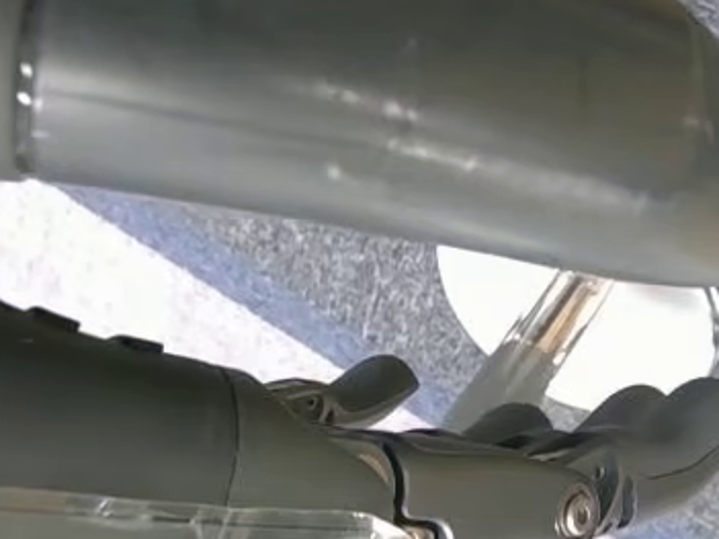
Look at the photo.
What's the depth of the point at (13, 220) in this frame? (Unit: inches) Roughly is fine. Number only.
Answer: 57
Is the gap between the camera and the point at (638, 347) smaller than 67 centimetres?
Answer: No
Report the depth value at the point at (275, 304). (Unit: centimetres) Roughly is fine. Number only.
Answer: 119
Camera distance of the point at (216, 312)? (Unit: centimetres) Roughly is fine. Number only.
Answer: 127
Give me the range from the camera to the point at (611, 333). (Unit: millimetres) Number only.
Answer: 857
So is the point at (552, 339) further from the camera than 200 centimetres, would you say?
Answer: No
